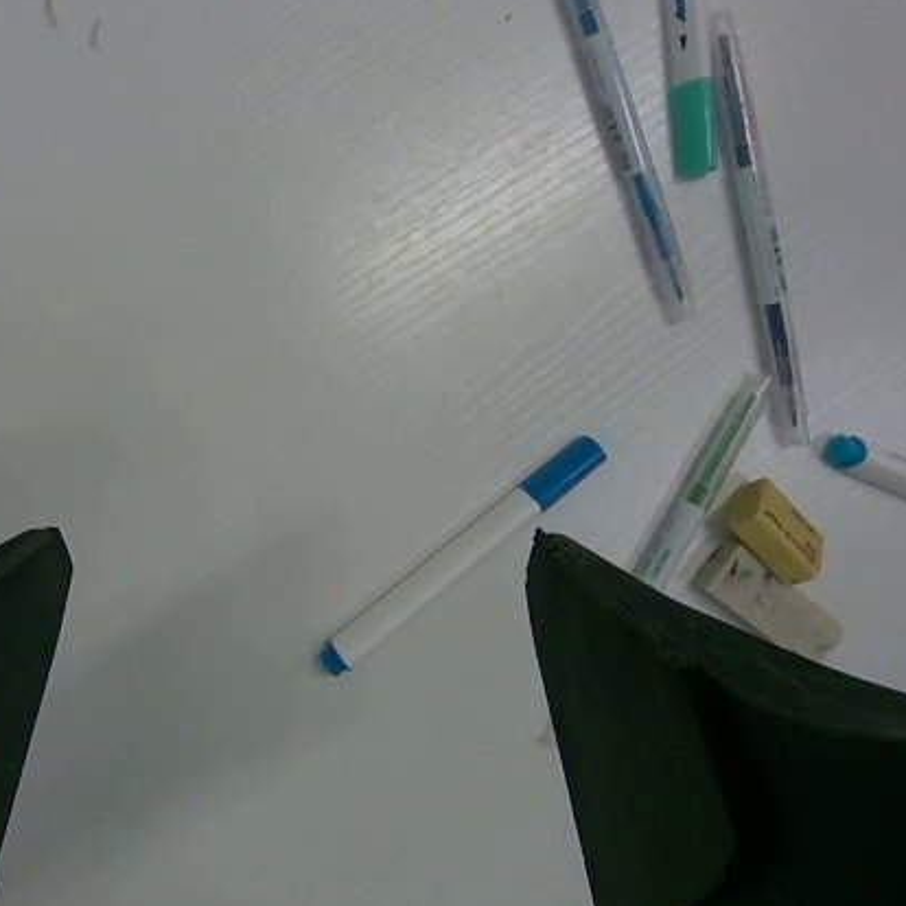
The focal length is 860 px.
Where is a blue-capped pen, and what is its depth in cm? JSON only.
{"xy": [740, 121], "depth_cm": 29.5}
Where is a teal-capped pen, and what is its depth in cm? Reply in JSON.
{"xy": [686, 55], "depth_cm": 28.9}
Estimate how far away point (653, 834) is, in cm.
9.3
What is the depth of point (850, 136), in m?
0.302
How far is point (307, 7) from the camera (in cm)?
28.3
